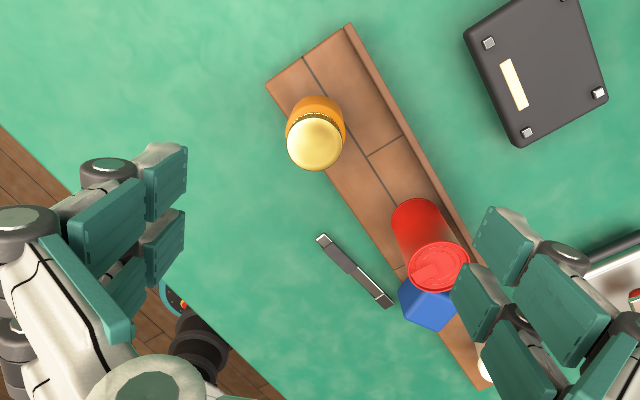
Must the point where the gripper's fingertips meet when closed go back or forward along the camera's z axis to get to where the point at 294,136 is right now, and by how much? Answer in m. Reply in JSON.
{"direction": "forward", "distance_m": 0.134}

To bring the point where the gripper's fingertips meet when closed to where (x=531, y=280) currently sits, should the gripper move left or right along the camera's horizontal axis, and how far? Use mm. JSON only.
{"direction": "right", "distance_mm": 62}

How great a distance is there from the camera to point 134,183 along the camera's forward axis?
0.100 meters

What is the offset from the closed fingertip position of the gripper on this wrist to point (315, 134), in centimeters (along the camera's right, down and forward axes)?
(-0.8, -6.4, 13.3)

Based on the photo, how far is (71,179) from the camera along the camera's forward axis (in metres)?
0.412

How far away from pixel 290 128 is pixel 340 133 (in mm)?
41

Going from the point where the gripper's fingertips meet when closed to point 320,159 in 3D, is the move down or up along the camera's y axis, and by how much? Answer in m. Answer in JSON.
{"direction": "up", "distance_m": 0.045}

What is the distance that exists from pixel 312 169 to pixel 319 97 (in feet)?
0.275

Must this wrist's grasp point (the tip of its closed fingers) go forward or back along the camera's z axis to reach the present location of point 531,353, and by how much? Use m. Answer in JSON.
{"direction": "back", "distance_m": 0.038}

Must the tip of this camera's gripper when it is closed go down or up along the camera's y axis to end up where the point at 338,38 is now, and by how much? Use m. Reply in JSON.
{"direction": "up", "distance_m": 0.164}

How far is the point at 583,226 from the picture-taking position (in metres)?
0.428

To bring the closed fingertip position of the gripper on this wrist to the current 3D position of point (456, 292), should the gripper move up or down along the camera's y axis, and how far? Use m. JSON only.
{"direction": "down", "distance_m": 0.029}

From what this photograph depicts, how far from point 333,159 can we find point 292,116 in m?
0.055

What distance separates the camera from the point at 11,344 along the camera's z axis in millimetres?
79

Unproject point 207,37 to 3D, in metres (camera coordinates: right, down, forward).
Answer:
(-0.110, -0.159, 0.346)

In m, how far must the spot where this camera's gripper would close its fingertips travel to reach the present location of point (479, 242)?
0.061

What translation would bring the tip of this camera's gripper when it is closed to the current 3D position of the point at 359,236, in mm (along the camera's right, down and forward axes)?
(45, 34, 291)

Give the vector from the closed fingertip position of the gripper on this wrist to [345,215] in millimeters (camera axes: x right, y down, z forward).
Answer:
(26, 7, 278)

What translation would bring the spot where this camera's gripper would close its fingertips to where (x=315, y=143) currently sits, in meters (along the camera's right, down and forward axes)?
(-0.008, -0.057, 0.136)

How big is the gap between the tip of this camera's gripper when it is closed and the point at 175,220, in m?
0.062
